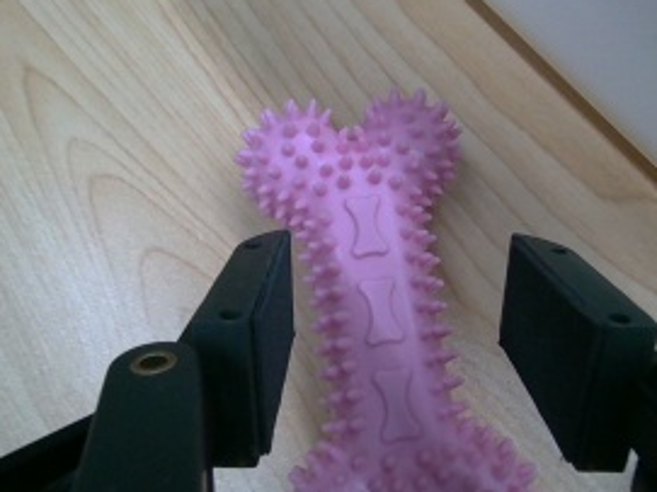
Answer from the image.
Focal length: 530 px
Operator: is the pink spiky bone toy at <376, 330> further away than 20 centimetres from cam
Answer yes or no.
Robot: no
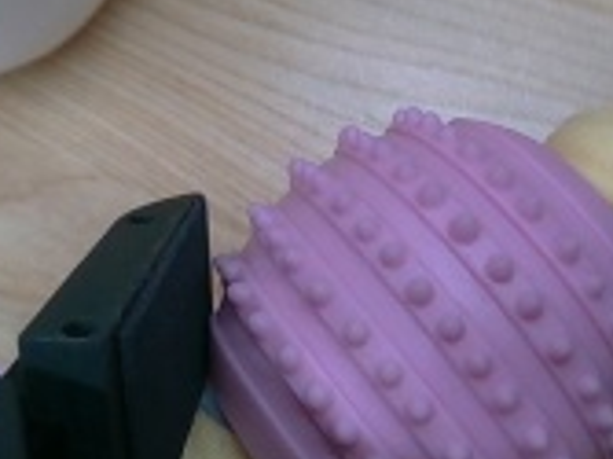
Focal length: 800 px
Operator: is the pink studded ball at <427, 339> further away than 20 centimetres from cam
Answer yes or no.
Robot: no
